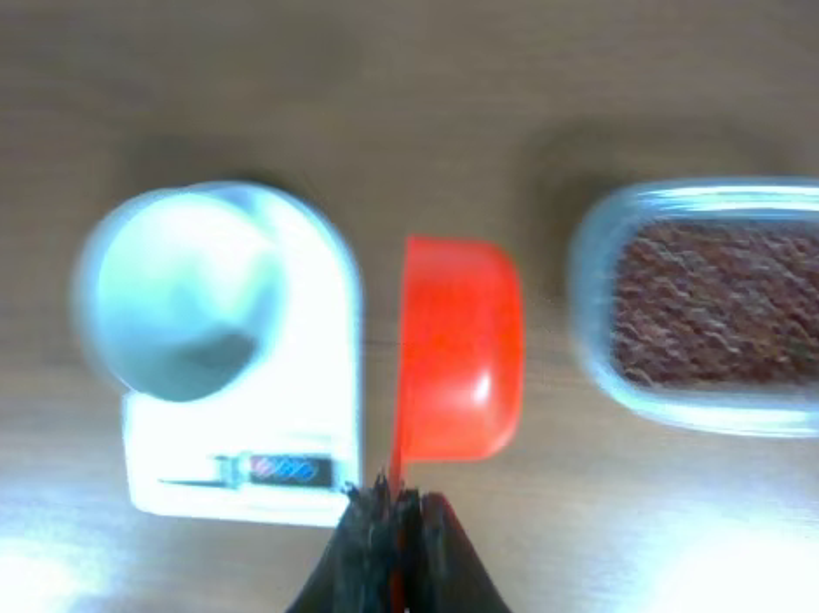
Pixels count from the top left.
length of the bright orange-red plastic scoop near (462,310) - 2.0 in
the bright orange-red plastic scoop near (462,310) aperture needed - 1.1 in
